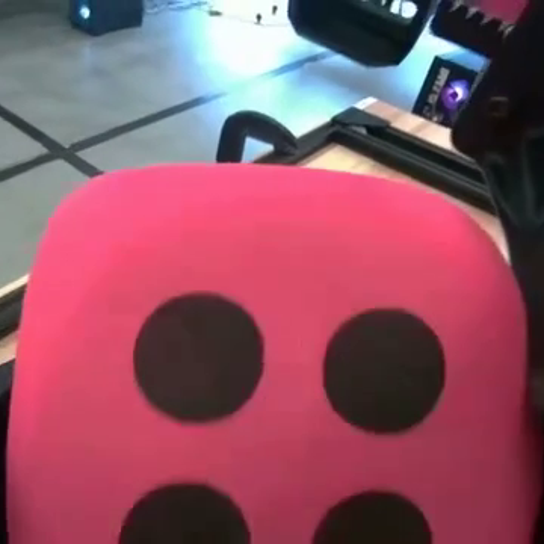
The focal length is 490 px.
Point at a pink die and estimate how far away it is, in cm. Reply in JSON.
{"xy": [271, 370], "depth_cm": 6.8}
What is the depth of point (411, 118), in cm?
75.4
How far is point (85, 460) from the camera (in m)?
0.07
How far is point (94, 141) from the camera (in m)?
2.32
